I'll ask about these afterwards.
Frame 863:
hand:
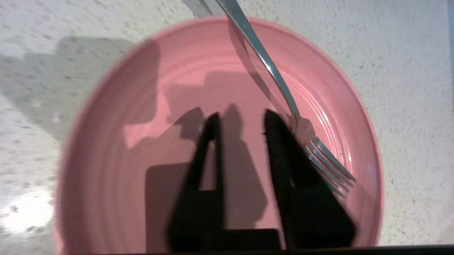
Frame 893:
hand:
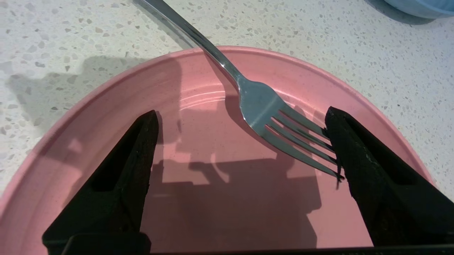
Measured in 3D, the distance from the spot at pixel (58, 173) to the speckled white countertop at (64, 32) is 7.6 cm.
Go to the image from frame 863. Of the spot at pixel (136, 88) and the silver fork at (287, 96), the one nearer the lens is the spot at pixel (136, 88).
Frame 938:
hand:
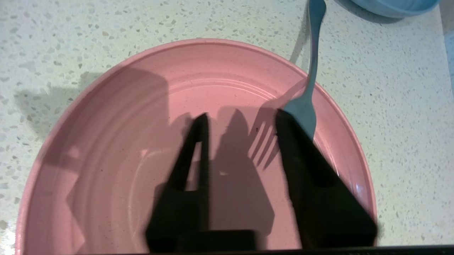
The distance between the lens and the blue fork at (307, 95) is 16.4 cm.
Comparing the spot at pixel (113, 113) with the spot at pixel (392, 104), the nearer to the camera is the spot at pixel (113, 113).
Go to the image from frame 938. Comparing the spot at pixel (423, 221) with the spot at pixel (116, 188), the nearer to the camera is the spot at pixel (116, 188).
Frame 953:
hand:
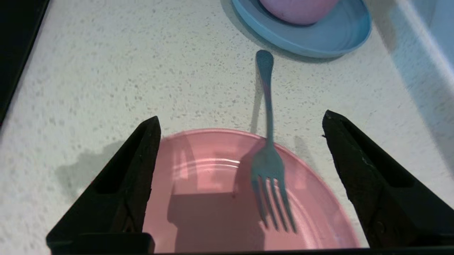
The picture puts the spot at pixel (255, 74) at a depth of 24.5 cm.
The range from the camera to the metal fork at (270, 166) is 18.6 cm.
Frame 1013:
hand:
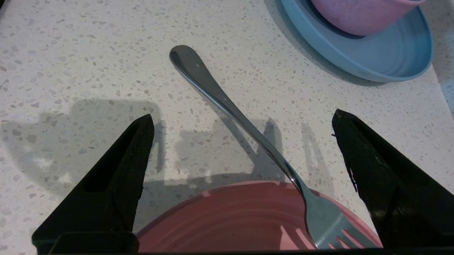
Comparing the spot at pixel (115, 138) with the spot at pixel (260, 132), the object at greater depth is the spot at pixel (260, 132).
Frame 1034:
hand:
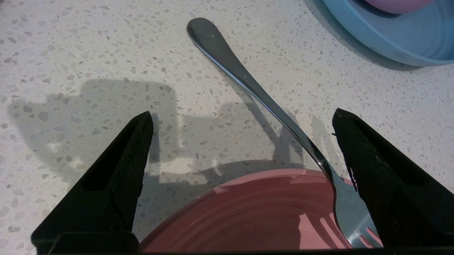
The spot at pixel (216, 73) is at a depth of 14.8 cm.
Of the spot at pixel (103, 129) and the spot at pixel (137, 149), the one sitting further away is the spot at pixel (103, 129).
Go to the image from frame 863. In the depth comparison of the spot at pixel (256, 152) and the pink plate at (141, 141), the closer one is the pink plate at (141, 141).
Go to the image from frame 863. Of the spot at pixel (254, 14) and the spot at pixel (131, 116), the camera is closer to the spot at pixel (131, 116).
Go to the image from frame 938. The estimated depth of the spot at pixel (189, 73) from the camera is 14.3 cm.
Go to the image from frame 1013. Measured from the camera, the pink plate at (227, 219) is 12.5 cm away.
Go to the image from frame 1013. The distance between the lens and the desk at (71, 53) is 14.1 cm.
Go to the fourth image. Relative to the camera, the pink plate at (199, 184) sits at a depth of 17.5 cm.
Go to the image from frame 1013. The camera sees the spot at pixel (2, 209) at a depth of 10.6 cm.
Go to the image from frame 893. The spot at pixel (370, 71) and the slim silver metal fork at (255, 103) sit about 12.9 cm from each other.
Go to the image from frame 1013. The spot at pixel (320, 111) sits 19.3 cm from the camera.
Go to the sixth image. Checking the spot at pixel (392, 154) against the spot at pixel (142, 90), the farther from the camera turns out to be the spot at pixel (142, 90).
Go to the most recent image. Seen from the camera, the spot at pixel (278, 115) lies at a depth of 15.2 cm.
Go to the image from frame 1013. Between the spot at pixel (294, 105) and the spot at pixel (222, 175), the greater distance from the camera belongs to the spot at pixel (294, 105).
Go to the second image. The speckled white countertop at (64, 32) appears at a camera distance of 11.9 cm.
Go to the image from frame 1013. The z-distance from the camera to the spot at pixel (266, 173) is 15.7 cm.
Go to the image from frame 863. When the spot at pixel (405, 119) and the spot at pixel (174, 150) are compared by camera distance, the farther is the spot at pixel (405, 119).
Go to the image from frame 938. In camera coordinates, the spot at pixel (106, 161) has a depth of 12.2 cm.
